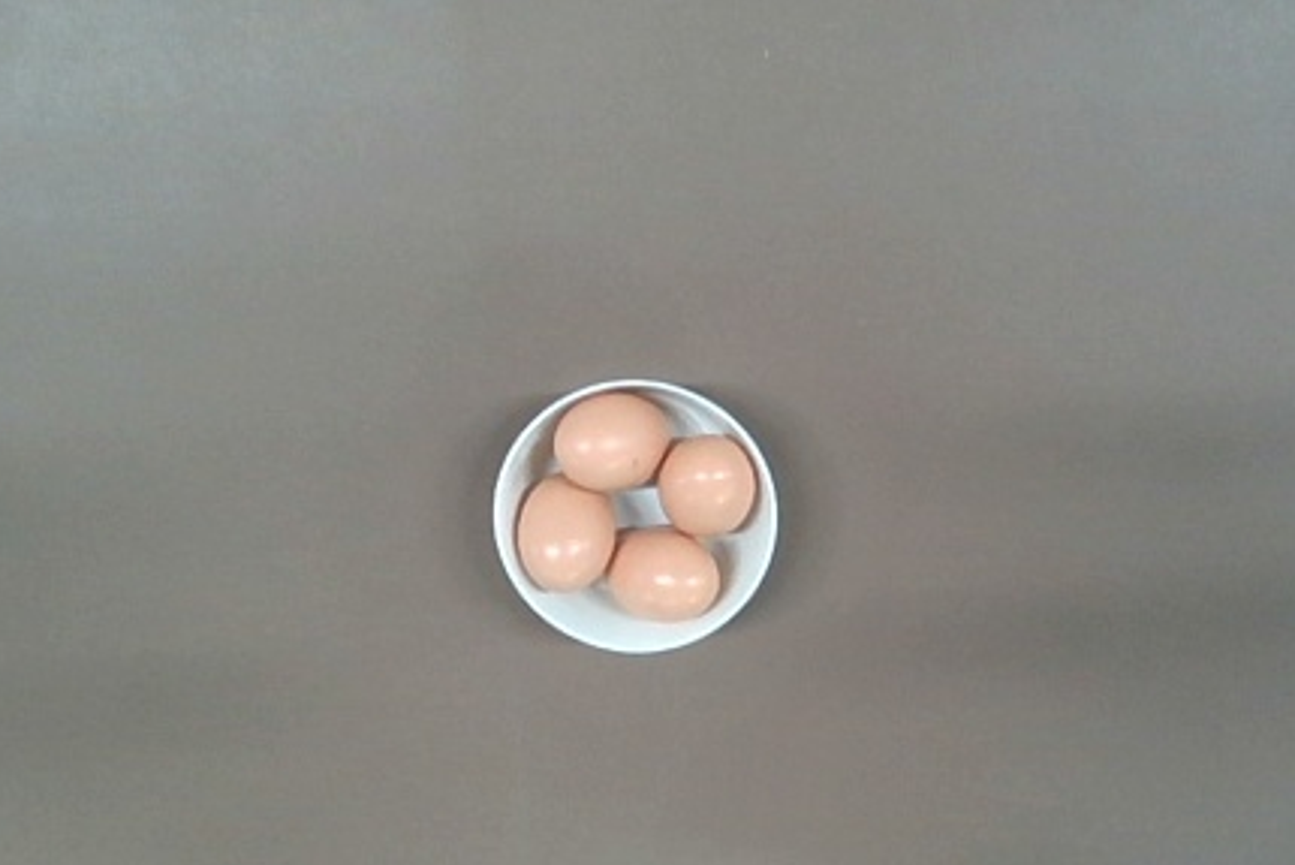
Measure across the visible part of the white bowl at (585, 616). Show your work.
Physical size ≈ 12.1 cm
Opposite edges: (495, 516), (778, 516)
Apparent size = 778 - 495 = 283 px
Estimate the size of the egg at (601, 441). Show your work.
Physical size ≈ 4.6 cm
Opposite edges: (555, 441), (667, 441)
Apparent size = 667 - 555 = 112 px
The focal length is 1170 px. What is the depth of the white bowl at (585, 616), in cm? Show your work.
Depth = focal length · physical size / apparent size = 1170 · 12.1 / 283 = 50.0 cm
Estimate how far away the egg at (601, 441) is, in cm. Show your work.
Depth = focal length · physical size / apparent size = 1170 · 4.6 / 112 = 48.1 cm
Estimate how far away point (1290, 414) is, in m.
0.525
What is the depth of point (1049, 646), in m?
0.557
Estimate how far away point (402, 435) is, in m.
0.528
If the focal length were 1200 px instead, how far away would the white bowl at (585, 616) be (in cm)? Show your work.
Depth = focal length · physical size / apparent size = 1200 · 12.1 / 283 = 51.3 cm
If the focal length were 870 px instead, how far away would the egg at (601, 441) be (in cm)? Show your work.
Depth = focal length · physical size / apparent size = 870 · 4.6 / 112 = 35.7 cm
